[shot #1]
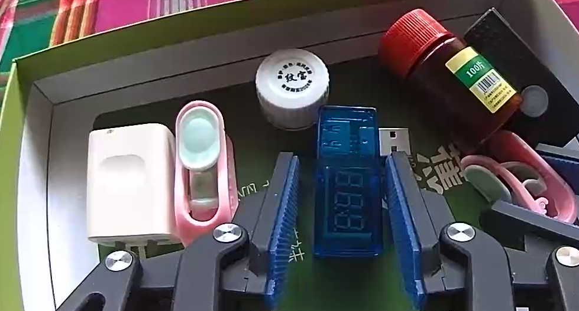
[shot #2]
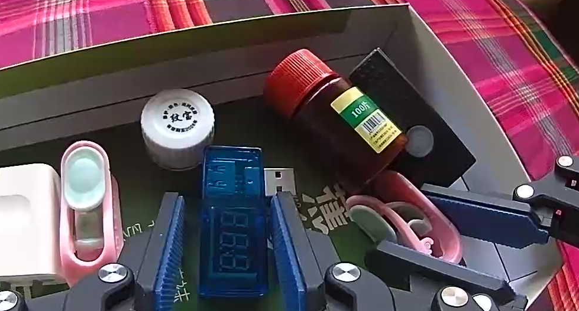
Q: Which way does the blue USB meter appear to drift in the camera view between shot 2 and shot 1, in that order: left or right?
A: right
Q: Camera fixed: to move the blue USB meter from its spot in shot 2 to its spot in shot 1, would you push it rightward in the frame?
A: yes
